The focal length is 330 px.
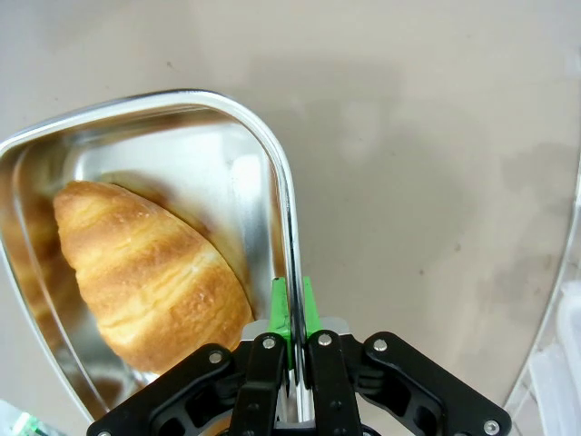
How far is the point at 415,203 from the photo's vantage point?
0.174m

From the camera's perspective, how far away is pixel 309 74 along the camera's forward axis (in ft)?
0.517

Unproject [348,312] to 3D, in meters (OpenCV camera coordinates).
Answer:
(0.036, 0.053, 0.198)

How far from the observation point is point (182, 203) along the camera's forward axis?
6.92 inches

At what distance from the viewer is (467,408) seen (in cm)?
6.9

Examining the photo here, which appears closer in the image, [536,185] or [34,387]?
[536,185]

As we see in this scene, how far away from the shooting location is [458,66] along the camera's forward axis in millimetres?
149

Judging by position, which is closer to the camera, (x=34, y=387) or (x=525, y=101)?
(x=525, y=101)

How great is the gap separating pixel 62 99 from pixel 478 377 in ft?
1.181

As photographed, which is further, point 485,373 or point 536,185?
point 485,373

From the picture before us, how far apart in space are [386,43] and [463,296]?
159 millimetres

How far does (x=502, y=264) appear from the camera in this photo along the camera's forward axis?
181 millimetres

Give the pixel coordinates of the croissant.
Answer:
[150, 273]

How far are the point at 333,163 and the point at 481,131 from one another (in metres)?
0.088

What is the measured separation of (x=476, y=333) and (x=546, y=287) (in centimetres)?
6.4

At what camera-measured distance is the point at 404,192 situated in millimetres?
173

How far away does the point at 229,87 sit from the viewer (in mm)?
162

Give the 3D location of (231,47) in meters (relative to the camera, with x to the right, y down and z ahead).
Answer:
(-0.031, -0.093, 0.155)
